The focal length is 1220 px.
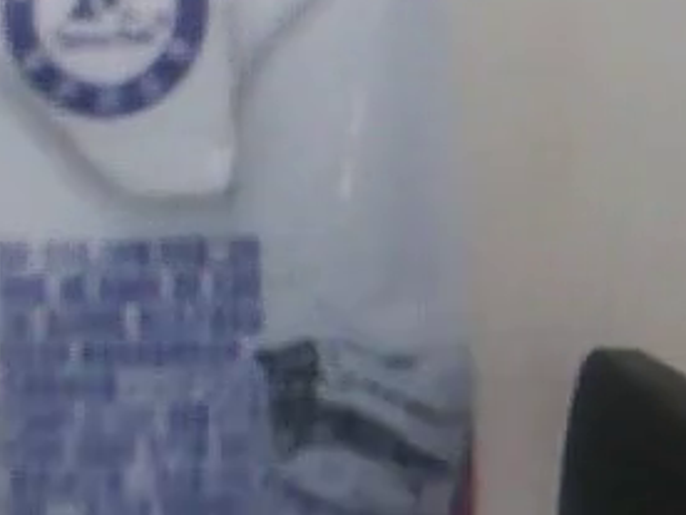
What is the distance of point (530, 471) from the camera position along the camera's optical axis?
0.136 m

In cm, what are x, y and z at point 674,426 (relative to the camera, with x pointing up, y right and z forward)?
(-1.5, 2.9, 11.5)

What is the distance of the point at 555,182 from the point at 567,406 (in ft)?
0.079

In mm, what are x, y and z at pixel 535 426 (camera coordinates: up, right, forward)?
(-18, 20, 135)

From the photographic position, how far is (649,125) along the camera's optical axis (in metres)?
0.131

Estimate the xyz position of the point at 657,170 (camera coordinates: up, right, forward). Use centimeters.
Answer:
(0.9, 3.2, 13.2)

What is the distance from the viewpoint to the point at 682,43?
12.9cm

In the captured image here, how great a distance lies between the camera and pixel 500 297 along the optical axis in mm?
133

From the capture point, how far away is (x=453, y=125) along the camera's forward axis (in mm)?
122

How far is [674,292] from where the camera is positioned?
13.4 cm

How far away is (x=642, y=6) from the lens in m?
0.129

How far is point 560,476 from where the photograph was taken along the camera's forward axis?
0.136m

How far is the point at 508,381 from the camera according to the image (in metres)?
0.135
